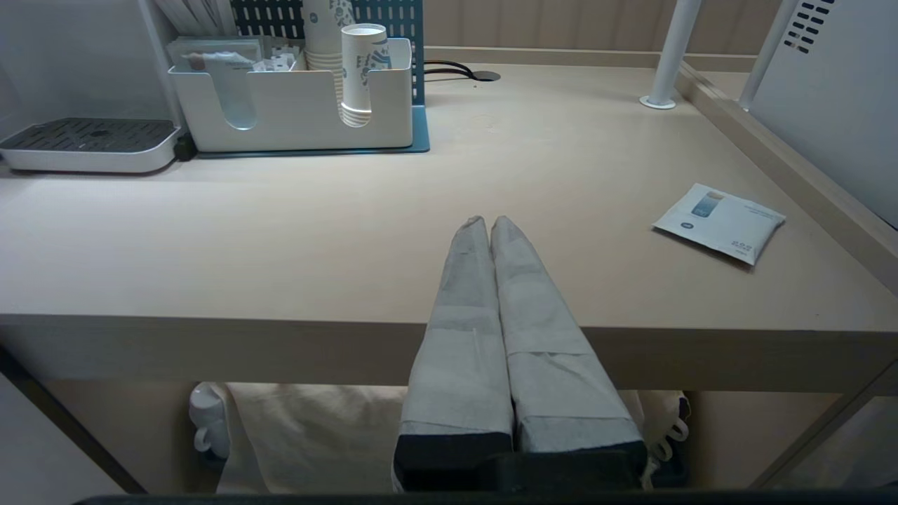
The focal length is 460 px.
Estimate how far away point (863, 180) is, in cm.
50.3
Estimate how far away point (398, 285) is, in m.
0.410
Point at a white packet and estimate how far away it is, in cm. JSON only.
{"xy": [712, 218], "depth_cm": 49.1}
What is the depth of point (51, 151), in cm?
53.6
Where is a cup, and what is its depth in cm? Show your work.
Position in the image: (366, 48)
Endpoints: (342, 68), (391, 67)
Apparent size = √((391 − 342)² + (68 − 67)²) = 49 px
Actual size ≈ 5.9 cm
Distance = focal length × actual size ÷ apparent size = 460 × 5.9 ÷ 49 = 55.4 cm
